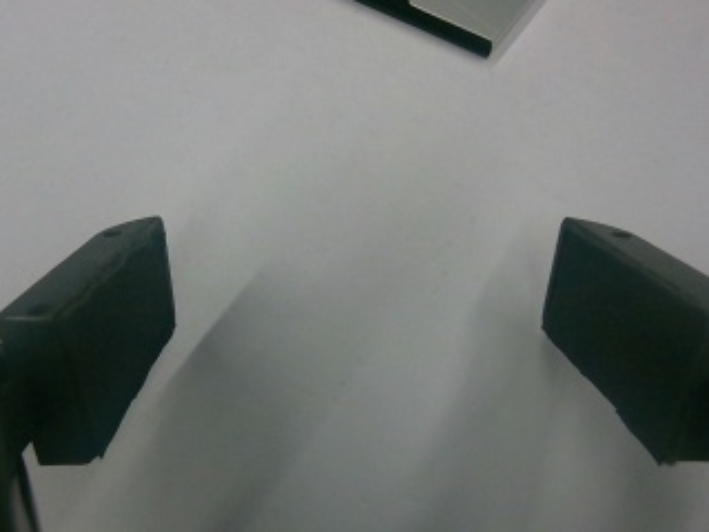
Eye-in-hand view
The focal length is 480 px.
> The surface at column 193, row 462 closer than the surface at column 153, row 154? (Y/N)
Y.
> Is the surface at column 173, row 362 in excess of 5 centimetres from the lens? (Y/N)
Y.
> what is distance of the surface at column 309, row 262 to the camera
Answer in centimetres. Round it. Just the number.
11
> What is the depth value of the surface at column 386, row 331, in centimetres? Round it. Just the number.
10
